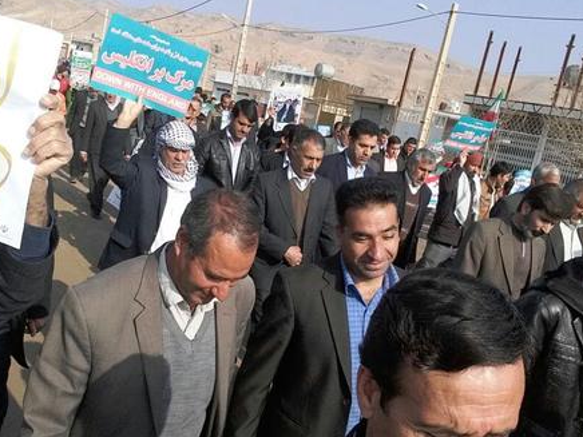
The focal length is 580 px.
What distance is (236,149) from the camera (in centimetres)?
681

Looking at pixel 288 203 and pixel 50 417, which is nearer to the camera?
pixel 50 417

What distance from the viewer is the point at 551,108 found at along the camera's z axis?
24.9 meters

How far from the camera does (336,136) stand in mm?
13520

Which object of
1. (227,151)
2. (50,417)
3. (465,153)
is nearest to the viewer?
(50,417)

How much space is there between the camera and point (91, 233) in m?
8.39

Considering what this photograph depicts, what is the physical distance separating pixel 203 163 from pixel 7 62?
15.9 feet

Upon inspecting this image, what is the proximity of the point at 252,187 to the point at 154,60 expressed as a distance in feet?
4.98

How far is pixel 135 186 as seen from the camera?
4.07m

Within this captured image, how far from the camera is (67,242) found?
774 centimetres

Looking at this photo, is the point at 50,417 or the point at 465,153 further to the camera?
the point at 465,153

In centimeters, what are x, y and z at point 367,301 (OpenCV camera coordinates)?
(33, 36, 252)

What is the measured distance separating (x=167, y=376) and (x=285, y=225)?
266 centimetres

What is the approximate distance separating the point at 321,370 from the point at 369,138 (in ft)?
12.6

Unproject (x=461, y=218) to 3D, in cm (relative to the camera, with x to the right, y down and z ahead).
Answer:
(197, 0, 681)

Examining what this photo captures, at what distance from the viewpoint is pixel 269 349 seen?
94.7 inches

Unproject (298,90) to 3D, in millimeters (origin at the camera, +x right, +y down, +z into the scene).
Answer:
(148, -2687, 12315)

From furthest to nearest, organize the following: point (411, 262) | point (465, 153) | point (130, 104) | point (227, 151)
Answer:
point (465, 153)
point (411, 262)
point (227, 151)
point (130, 104)

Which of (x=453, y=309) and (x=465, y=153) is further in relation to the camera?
(x=465, y=153)

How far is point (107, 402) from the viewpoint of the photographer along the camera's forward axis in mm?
1884

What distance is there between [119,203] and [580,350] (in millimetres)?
3161

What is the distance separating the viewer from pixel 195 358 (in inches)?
83.3

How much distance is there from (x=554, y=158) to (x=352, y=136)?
2125cm
